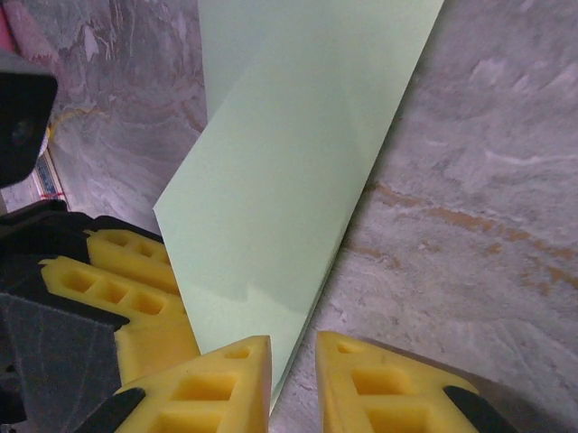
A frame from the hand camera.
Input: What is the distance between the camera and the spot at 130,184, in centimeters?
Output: 19.9
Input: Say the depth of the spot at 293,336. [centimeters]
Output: 11.4
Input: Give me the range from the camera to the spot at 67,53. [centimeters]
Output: 23.2
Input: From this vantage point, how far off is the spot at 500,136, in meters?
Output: 0.064
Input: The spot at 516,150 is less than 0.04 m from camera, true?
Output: No.
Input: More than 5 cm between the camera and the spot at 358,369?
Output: Yes.
